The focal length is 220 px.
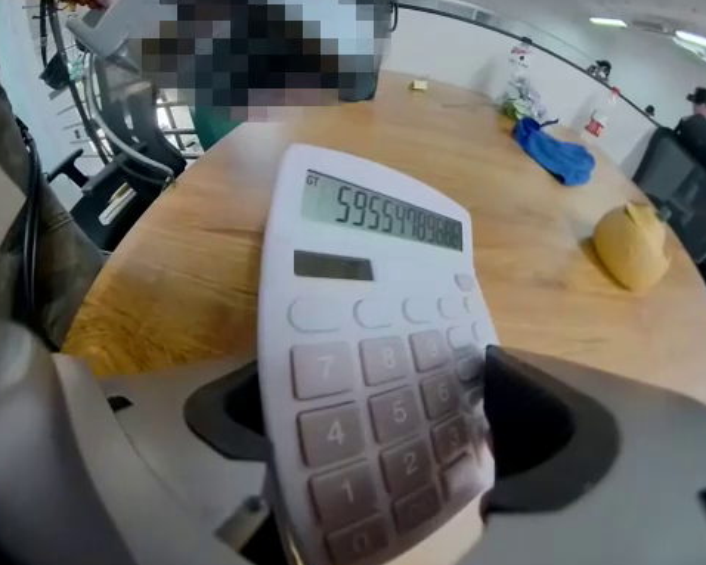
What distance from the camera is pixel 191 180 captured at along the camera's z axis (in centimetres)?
19.2

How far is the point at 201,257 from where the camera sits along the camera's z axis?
150 millimetres

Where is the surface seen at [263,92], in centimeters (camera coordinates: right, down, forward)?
(-5.2, -9.7, 9.0)

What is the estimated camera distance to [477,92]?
47.2 cm

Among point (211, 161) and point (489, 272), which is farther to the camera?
point (211, 161)

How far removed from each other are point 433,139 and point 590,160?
14.44 inches

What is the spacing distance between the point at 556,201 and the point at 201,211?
39.6 cm

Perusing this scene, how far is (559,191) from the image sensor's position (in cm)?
21.5

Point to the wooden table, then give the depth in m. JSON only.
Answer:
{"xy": [213, 251], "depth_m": 0.153}

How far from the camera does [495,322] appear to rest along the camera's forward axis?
0.131 meters

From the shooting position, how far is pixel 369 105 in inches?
12.13

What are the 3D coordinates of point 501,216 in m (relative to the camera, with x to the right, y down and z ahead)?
(0.146, -0.062, 0.182)

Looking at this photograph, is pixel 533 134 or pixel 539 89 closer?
pixel 533 134

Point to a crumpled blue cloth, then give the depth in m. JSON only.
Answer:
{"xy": [554, 152], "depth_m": 0.256}

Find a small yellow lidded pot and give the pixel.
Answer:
[632, 245]

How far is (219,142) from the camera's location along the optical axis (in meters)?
0.229

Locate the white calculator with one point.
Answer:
[359, 294]

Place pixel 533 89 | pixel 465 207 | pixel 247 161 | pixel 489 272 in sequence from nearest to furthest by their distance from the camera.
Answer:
pixel 489 272 < pixel 465 207 < pixel 247 161 < pixel 533 89

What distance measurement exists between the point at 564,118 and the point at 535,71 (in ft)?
0.712

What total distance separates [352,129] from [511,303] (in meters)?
0.279

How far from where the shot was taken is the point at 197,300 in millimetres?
135
